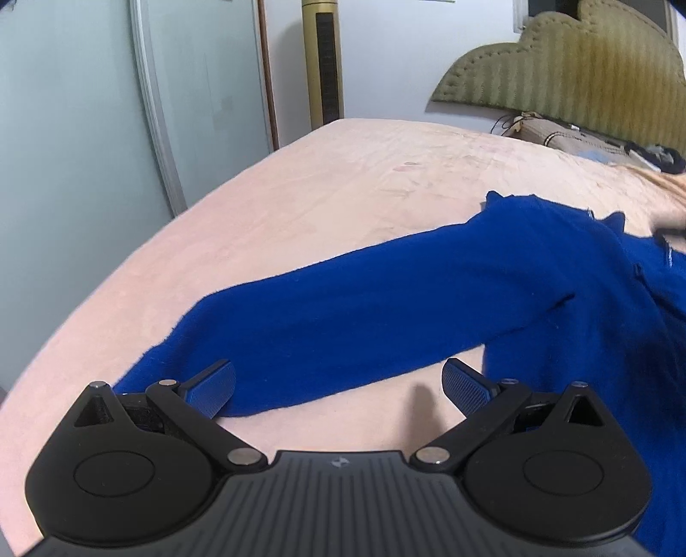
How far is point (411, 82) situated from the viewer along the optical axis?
3.846 feet

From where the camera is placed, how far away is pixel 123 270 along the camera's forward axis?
9.93 inches

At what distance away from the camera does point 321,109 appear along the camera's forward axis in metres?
1.089

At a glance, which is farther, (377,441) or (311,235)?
(311,235)

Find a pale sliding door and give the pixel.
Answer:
(86,107)

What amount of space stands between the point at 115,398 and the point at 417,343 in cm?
15.5

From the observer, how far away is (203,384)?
104 millimetres

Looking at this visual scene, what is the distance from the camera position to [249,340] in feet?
0.603

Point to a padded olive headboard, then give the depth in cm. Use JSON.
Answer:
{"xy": [570, 73], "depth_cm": 90.7}

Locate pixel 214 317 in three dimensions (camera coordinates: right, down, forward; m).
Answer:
(-0.081, 0.022, 0.198)

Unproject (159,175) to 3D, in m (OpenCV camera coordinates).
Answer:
(-0.496, -0.301, 0.749)

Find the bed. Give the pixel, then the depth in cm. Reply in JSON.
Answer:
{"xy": [326, 180], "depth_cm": 36.8}

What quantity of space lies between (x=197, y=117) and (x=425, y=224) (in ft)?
2.931

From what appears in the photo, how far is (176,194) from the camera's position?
31.34 inches

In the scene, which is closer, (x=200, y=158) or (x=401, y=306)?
(x=401, y=306)

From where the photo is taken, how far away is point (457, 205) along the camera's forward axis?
1.037ft

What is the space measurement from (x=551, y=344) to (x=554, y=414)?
0.124 m

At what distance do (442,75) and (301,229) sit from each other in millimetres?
1293

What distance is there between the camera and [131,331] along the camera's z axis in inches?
7.70

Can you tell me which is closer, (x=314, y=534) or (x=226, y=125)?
(x=314, y=534)
